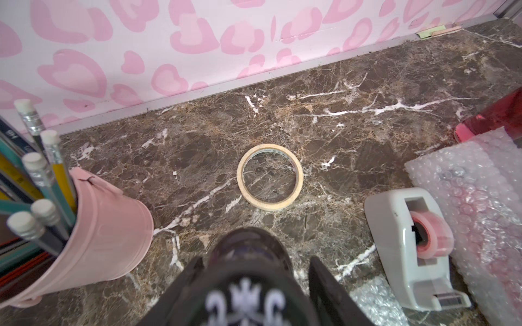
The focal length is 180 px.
Say how far the tool tip is from the bubble wrap sheet at (470, 174). Report lengths in cm. Digits only.
Answer: 26.2
